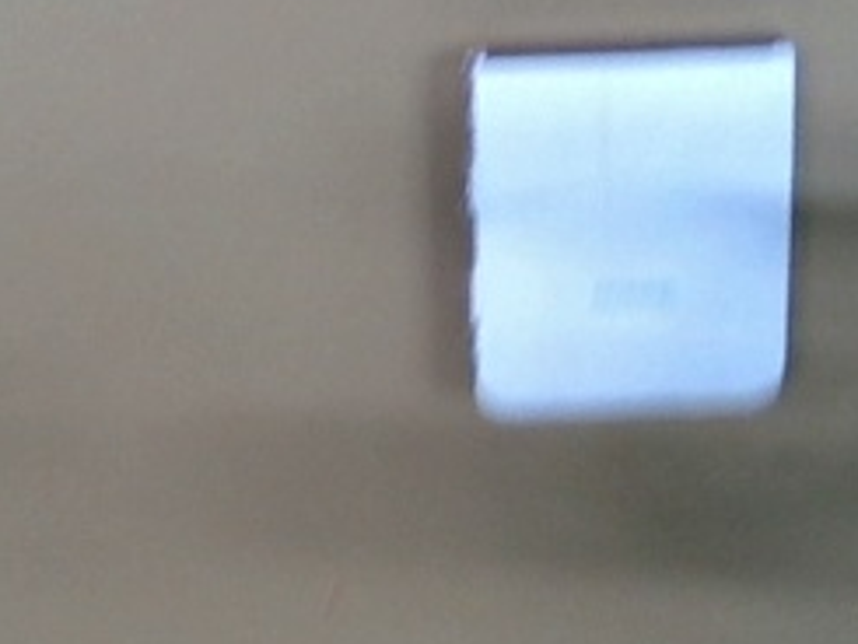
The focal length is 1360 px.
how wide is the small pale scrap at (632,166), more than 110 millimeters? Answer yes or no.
No.
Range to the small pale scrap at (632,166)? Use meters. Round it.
0.31
